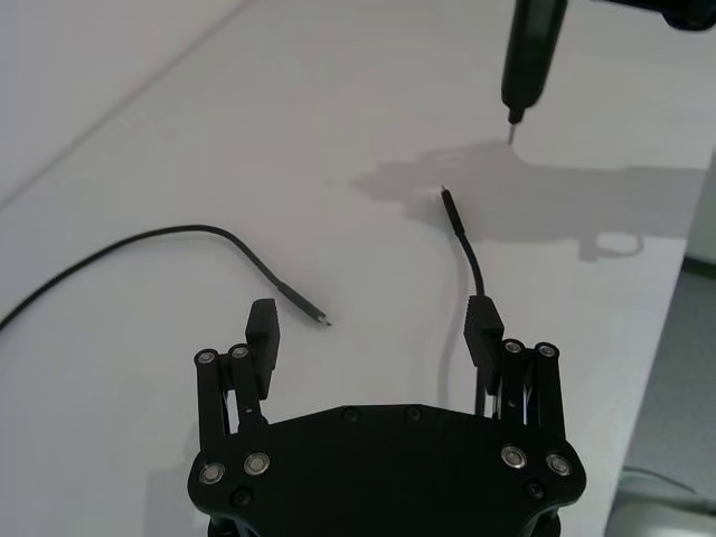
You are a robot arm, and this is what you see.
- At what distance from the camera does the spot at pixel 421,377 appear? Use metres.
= 0.243
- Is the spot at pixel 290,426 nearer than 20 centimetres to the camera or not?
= yep
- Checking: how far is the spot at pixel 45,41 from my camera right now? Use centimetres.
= 39.8
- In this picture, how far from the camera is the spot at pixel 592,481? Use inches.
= 8.2
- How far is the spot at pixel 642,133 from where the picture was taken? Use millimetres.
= 355
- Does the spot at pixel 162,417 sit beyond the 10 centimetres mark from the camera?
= yep
